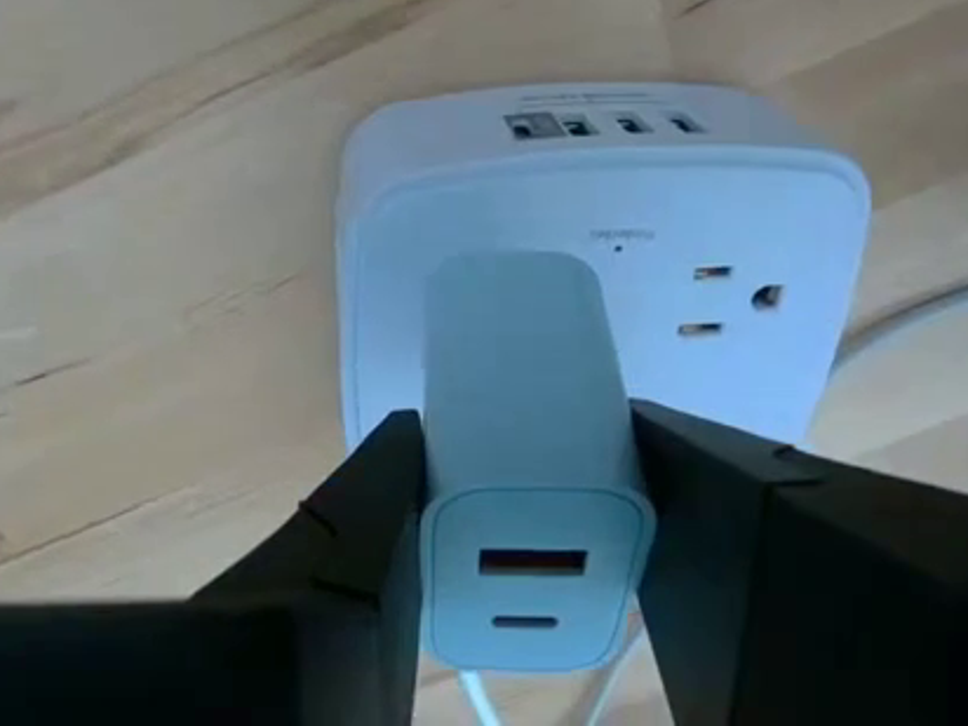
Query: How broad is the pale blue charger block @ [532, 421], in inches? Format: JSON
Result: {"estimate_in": 0.9}
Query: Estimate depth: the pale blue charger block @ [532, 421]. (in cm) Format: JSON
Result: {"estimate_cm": 8.8}
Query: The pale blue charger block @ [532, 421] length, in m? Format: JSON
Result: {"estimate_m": 0.058}
